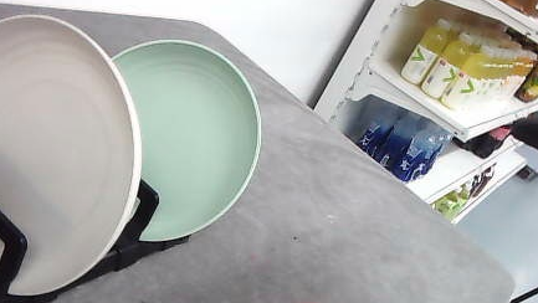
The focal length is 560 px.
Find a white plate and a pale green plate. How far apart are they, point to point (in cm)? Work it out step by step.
White plate: at (35, 104), depth ≈ 44.2 cm
Pale green plate: at (194, 102), depth ≈ 57.6 cm
Gap across the image ≈ 10.6 cm
Depth gap = 57.6 - 44.2 = 13.4 cm
Straight-line distance = √(gap across the image² + depth gap²) = √(10.6² + 13.4²) = 17.1 cm
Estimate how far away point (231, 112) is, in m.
0.560
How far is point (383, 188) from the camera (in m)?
0.969
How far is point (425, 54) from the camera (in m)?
1.707
